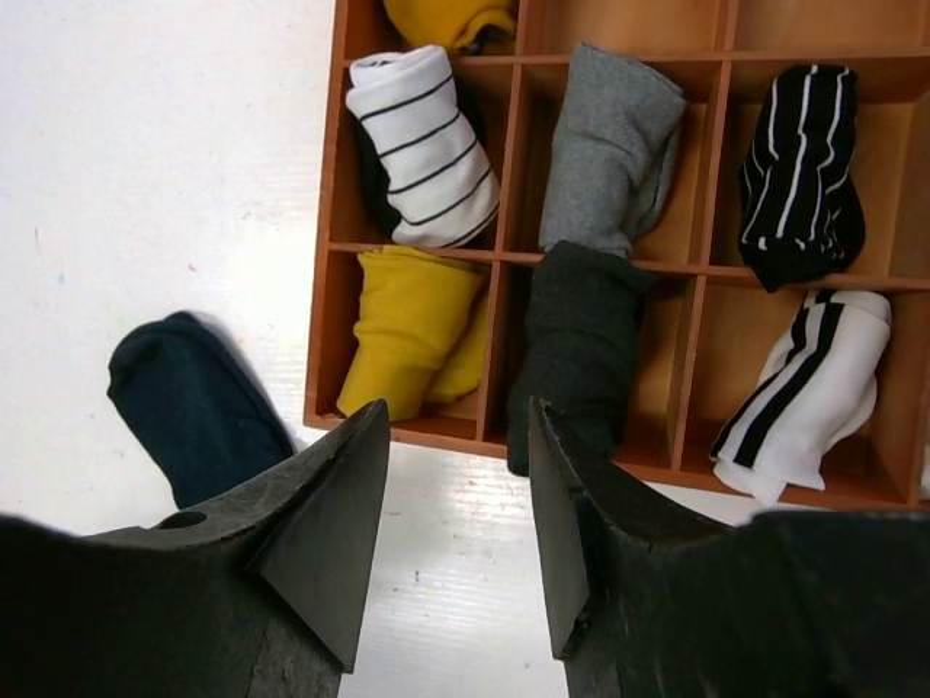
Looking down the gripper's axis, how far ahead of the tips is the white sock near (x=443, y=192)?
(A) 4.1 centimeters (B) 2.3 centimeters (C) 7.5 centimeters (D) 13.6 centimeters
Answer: D
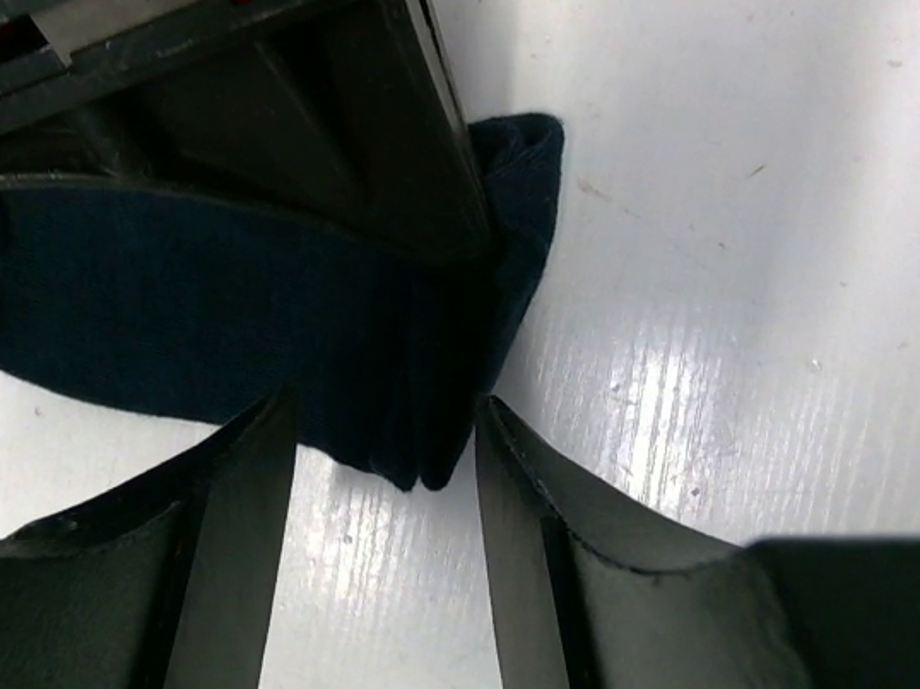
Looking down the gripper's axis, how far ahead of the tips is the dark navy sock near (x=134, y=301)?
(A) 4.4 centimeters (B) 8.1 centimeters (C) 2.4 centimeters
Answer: A
